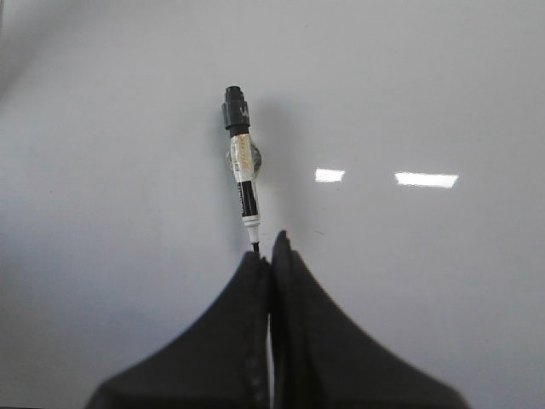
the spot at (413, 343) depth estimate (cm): 35
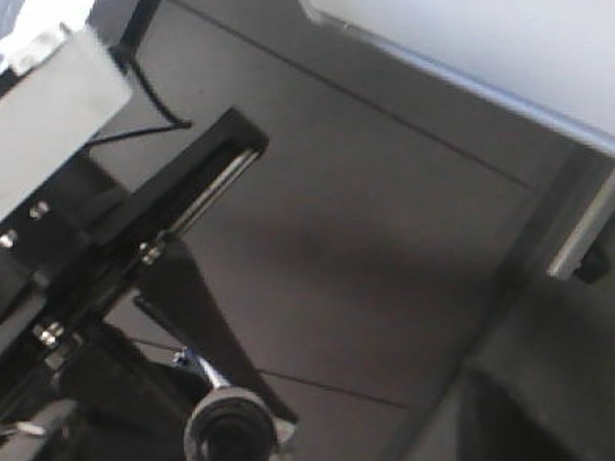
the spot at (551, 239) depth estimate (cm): 124
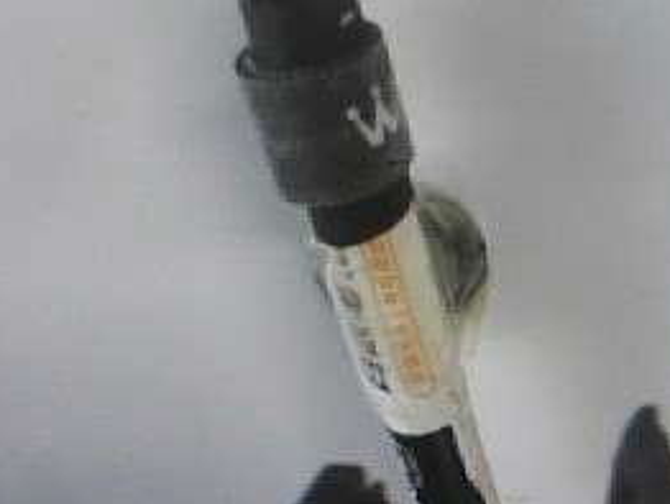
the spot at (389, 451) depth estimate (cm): 25
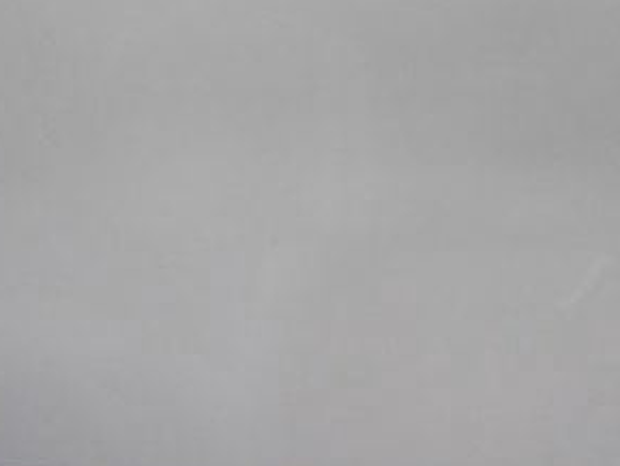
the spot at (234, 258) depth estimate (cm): 40
